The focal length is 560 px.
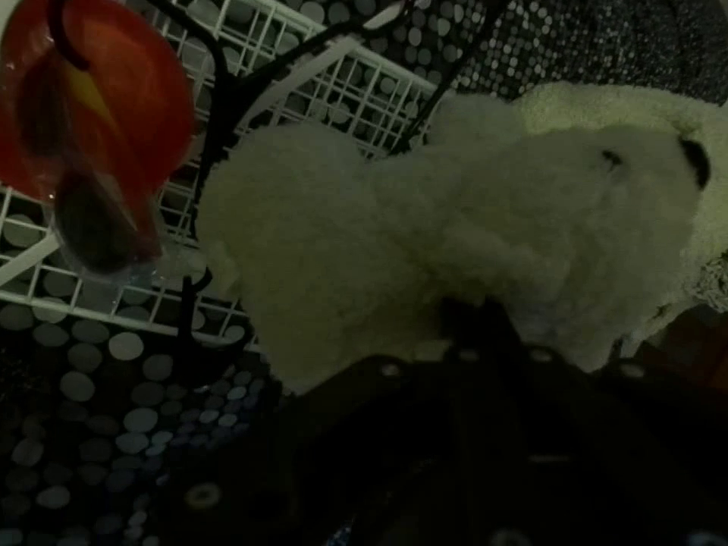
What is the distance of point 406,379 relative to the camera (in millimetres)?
123

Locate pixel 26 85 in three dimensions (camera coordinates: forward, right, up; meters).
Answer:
(0.304, -0.183, 0.102)

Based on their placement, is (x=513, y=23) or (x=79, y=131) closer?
(x=79, y=131)

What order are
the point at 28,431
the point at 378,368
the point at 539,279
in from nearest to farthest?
1. the point at 378,368
2. the point at 539,279
3. the point at 28,431

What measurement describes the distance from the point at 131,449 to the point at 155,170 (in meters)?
0.630

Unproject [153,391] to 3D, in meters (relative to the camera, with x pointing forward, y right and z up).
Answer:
(0.794, -0.299, -0.169)

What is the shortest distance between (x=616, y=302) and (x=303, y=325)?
88 millimetres

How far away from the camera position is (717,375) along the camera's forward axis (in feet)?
4.036

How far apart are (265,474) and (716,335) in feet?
4.554

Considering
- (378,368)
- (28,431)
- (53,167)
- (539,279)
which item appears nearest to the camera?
(378,368)

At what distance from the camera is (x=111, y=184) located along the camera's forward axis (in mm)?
305

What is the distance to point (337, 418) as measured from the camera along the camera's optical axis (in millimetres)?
105

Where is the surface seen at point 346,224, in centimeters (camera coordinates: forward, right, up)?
(16.0, -0.5, 1.4)

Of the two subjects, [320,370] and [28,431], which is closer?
[320,370]

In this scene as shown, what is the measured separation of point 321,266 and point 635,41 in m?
0.953

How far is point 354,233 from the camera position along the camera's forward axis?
15.9cm

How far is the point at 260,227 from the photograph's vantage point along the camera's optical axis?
16.7cm

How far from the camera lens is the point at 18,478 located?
78.1 cm

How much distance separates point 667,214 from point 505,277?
4.5 centimetres

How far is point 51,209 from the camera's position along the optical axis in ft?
1.015

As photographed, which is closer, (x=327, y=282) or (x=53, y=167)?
(x=327, y=282)

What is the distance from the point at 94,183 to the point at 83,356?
1.724 feet

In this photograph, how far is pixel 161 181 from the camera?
0.327m
